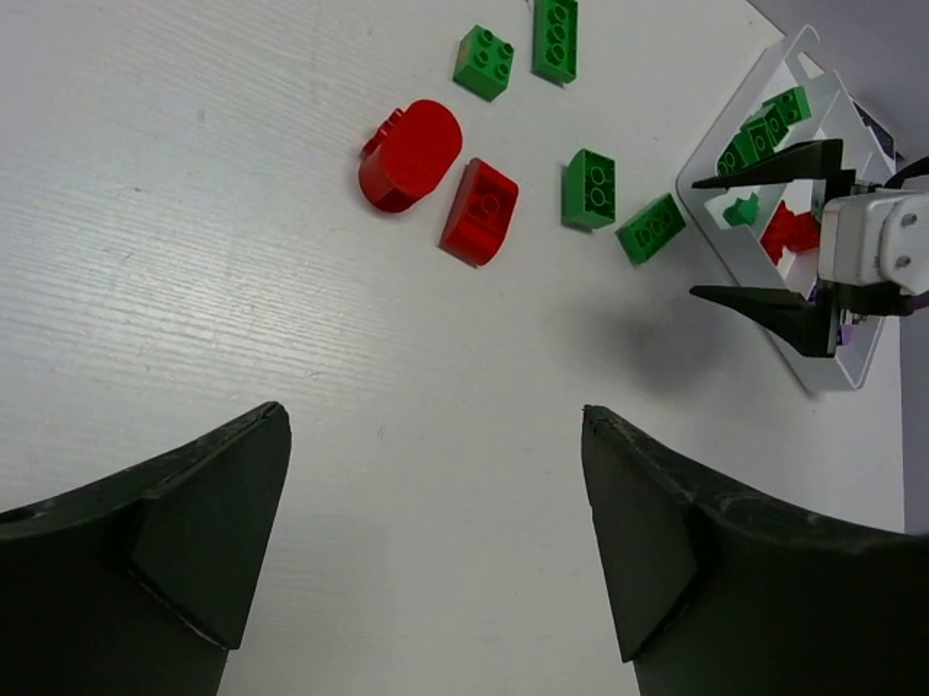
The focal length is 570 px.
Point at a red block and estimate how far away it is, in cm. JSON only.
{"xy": [485, 199], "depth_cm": 35.3}
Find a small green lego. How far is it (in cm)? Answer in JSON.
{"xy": [485, 57], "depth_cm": 36.0}
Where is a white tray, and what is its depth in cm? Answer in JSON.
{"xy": [839, 373], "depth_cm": 51.3}
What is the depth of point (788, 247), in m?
0.554
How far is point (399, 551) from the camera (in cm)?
31.9
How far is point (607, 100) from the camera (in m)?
0.448
